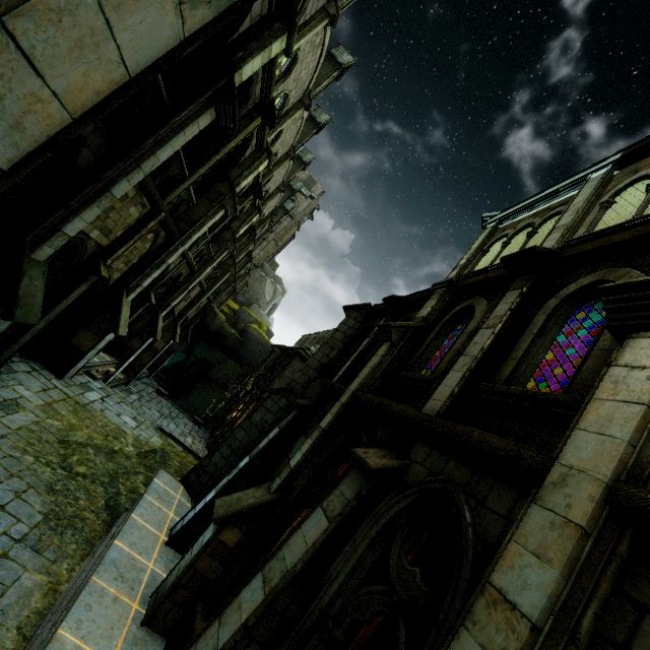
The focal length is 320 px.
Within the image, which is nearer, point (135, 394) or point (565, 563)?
point (565, 563)

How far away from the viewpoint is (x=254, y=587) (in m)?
4.12

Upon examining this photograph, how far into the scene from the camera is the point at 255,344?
1443 inches

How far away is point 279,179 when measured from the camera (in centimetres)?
3159

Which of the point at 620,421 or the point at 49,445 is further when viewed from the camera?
the point at 49,445

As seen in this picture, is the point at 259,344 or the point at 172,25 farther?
the point at 259,344

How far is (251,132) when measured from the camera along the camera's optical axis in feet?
38.2

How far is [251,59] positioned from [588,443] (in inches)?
411

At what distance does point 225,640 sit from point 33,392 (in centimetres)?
987

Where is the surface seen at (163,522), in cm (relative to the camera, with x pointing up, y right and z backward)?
(-516, -423, -849)

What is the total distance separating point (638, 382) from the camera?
2527 mm

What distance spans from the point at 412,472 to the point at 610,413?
89.8 inches

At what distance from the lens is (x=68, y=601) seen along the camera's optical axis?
5266 millimetres

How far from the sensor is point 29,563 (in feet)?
17.9

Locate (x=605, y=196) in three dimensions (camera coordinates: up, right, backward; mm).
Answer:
(3132, 6845, -7922)

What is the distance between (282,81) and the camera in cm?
1786

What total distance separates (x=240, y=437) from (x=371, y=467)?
8197mm

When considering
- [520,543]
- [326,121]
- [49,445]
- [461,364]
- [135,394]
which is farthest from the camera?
[326,121]

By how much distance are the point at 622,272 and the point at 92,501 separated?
11105mm

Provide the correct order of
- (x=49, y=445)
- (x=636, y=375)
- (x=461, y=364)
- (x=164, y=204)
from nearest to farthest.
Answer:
(x=636, y=375)
(x=461, y=364)
(x=49, y=445)
(x=164, y=204)

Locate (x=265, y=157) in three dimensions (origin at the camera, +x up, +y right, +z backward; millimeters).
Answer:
(7374, -2622, -14344)

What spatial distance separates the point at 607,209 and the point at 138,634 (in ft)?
41.7

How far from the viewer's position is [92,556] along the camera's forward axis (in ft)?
21.1
